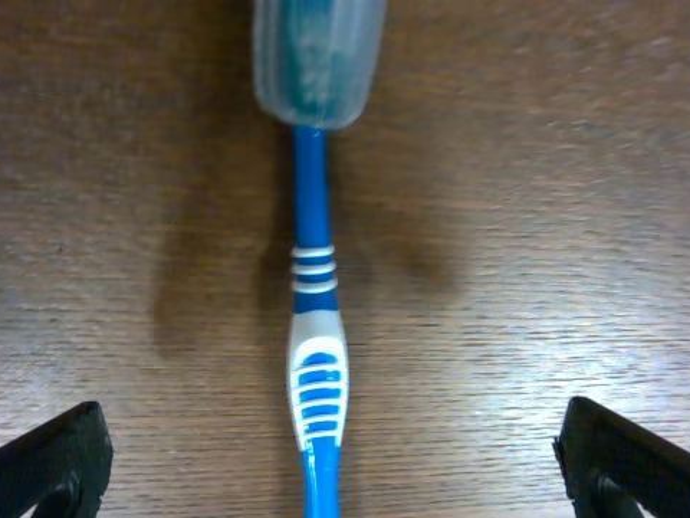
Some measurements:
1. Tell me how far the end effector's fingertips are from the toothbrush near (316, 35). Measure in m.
0.073 meters
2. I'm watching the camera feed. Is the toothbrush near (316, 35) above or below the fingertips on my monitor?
above
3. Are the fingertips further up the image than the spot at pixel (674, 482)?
yes
